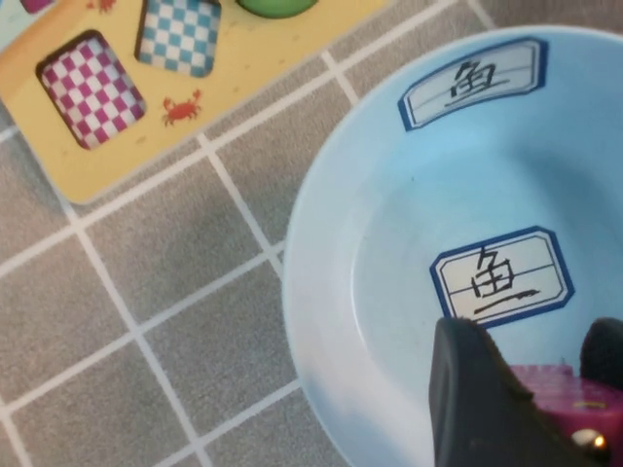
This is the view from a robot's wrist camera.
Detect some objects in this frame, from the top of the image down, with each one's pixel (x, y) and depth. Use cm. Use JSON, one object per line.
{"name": "yellow puzzle board", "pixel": [251, 52], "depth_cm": 18.7}
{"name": "light blue plate", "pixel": [481, 181], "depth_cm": 17.8}

